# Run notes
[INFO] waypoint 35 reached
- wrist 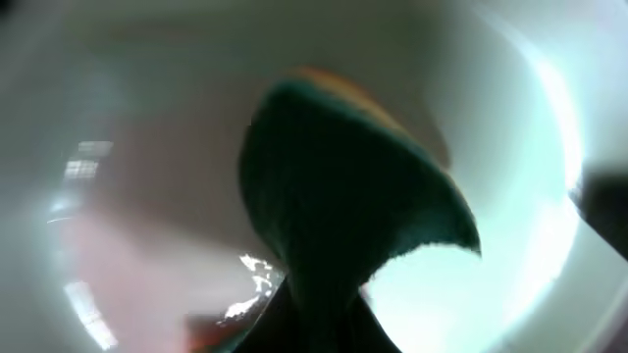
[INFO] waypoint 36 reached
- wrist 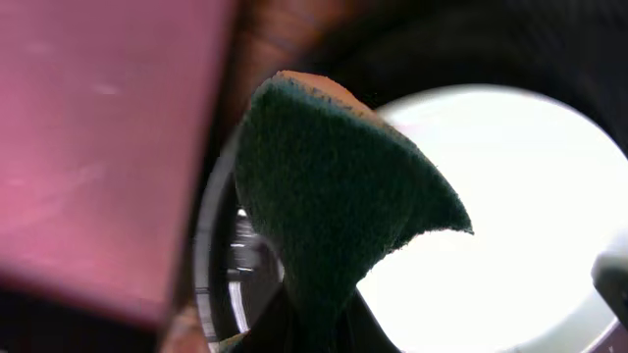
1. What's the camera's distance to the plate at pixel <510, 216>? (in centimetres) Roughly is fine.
18
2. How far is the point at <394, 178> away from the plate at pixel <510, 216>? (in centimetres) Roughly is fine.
13
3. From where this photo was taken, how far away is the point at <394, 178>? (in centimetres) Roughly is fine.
8
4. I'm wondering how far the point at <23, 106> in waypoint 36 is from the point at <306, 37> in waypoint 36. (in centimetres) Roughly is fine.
17
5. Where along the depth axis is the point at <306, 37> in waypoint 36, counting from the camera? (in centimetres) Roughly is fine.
16
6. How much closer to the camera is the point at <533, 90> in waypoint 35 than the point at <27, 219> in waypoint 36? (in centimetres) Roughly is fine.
11
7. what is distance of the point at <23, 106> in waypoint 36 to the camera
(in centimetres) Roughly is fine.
18
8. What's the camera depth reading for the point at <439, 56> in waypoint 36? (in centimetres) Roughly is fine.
16
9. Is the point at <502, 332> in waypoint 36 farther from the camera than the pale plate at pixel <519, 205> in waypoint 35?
Yes.
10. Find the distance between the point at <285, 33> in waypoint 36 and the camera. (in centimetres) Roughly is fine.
16
